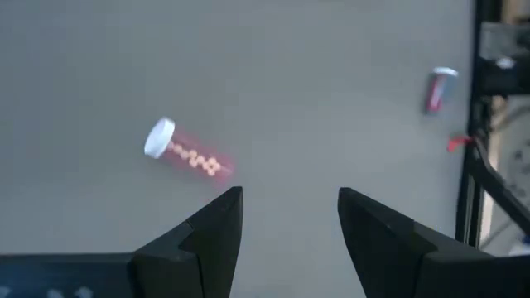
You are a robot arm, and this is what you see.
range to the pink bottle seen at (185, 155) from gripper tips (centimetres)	12.1
